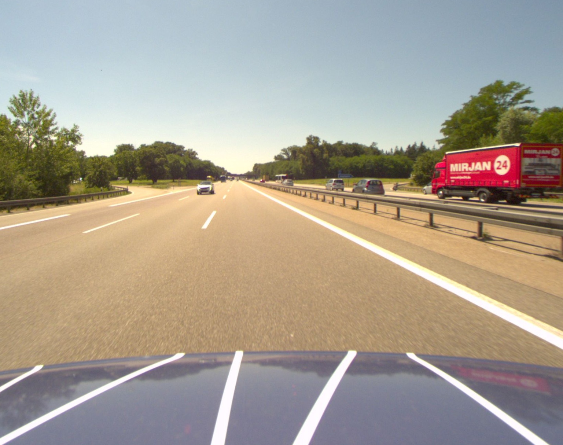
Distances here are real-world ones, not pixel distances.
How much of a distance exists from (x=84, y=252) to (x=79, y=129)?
7124cm

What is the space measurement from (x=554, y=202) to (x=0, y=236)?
1060 inches

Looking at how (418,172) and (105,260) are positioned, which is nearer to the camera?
(105,260)

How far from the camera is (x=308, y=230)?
10.7 m

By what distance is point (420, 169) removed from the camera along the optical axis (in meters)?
79.7

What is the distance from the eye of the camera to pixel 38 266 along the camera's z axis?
649 centimetres

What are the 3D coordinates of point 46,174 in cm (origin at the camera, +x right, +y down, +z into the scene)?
(-1978, -396, 2521)

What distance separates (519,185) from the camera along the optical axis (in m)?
21.3

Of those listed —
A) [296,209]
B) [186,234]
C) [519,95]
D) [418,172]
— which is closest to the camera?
[186,234]

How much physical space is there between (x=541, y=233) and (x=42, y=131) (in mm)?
32942

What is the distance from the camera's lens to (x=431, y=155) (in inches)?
3111

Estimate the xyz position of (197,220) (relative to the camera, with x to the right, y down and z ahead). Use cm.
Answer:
(-362, -11, 1359)

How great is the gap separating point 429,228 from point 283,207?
31.0 feet

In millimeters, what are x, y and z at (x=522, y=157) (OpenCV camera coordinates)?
(13656, -3945, 21021)

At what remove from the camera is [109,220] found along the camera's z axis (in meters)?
14.0

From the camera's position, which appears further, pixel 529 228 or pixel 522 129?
pixel 522 129

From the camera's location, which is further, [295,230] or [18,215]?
[18,215]

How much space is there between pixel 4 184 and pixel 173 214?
15.0 meters

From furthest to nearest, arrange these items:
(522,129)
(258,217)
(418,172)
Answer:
(418,172), (522,129), (258,217)

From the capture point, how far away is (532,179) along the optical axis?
20507 millimetres

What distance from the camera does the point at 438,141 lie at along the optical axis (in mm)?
64913

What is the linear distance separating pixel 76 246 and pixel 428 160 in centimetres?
8106

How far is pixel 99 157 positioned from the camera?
2206 inches
